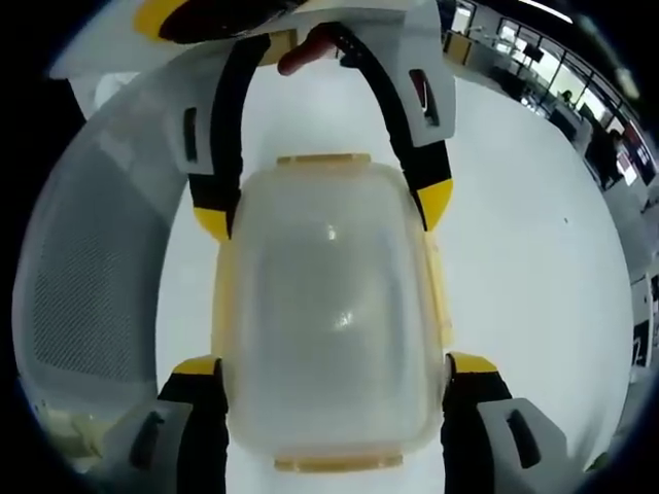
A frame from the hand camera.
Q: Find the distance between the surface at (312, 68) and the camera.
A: Approximately 35.8 centimeters.
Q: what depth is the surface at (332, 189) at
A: Approximately 14.2 centimeters.
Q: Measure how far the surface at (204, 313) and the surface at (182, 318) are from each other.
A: Approximately 2.8 centimeters.
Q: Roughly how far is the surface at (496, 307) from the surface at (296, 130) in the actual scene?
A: Approximately 31.5 centimeters.
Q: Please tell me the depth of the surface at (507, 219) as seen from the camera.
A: Approximately 20.6 centimeters.
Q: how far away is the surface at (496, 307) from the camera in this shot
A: Approximately 16.7 centimeters.
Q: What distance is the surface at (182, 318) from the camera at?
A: Approximately 16.4 centimeters.
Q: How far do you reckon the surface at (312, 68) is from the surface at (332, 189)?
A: Approximately 43.5 centimeters.
